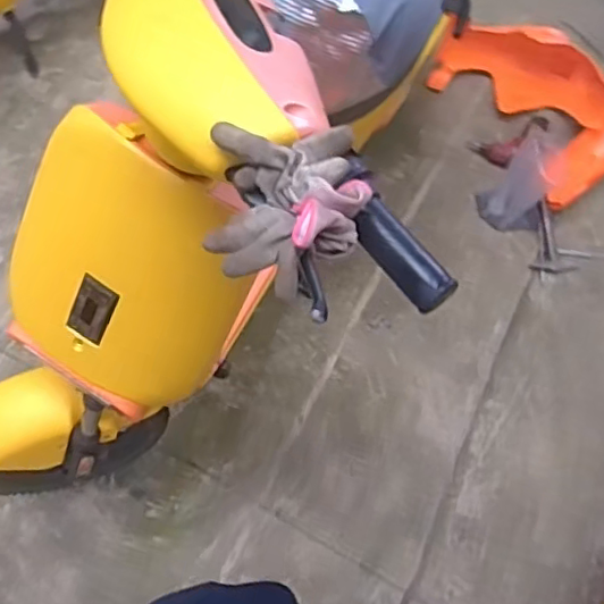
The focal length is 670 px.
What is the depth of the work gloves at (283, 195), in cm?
51.9
